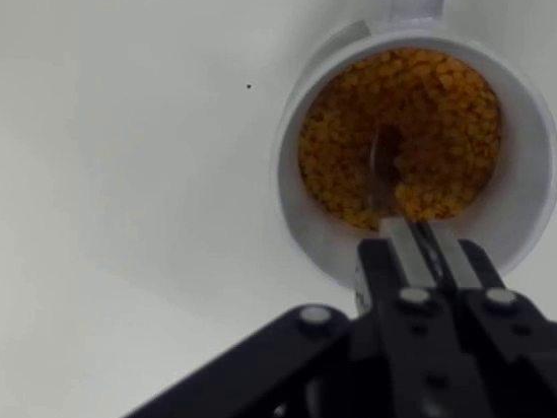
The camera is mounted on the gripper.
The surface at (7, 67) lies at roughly 31.5 cm from the camera.
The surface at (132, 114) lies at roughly 31.8 cm from the camera.
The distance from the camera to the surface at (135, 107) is 31.7 cm.
